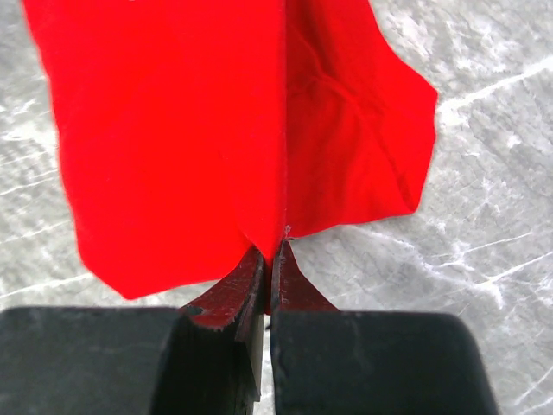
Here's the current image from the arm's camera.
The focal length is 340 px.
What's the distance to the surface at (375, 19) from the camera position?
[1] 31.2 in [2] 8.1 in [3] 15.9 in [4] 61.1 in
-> [2] 8.1 in
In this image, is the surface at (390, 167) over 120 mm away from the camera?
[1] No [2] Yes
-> [2] Yes
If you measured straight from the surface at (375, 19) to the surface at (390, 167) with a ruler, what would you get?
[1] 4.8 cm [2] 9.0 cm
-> [2] 9.0 cm
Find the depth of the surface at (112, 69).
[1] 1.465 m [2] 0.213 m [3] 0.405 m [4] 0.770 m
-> [2] 0.213 m
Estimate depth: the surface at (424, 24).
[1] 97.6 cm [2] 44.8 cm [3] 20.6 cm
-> [3] 20.6 cm
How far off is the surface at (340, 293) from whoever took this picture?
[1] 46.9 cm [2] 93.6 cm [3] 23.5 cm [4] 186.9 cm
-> [3] 23.5 cm
